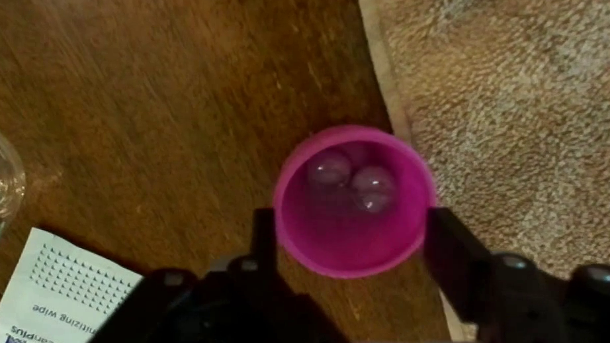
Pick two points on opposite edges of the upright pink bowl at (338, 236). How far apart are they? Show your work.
Real span: about 6.2 cm
Edges: (329, 276), (377, 129)
Span in pixels = sqrt((377 - 329)^2 + (276 - 129)^2) = 155 px
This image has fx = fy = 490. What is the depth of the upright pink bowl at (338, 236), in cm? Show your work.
Depth = focal length * real span / span in pixels = 490 * 6.2 / 155 = 19.6 cm
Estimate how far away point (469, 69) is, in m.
0.185
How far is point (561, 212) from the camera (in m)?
0.211
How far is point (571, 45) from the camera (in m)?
0.181
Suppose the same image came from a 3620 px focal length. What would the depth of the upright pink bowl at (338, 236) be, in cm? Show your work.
Depth = focal length * real span / span in pixels = 3620 * 6.2 / 155 = 144.8 cm
